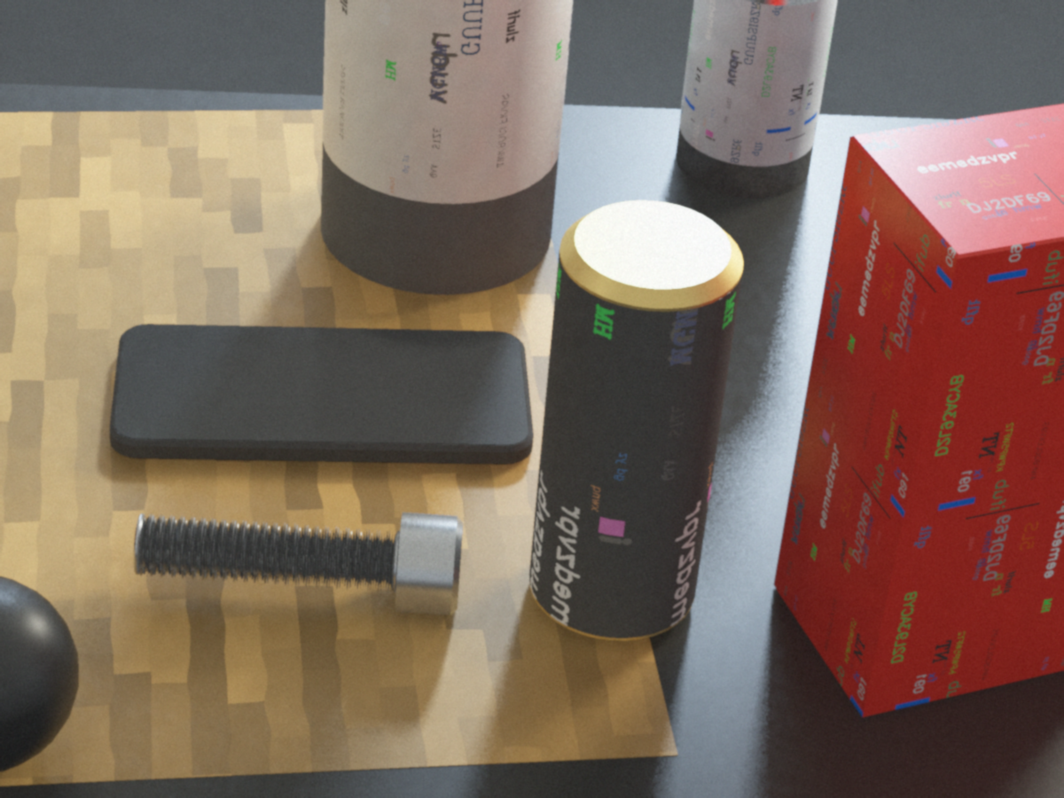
| closer to viewer the can near (632,417) vs the phone near (321,395) | the can |
| true distance the bolt near (292,555) to the phone near (321,395) | 10 cm |
| camera depth of pixel (396,180) | 91 cm |
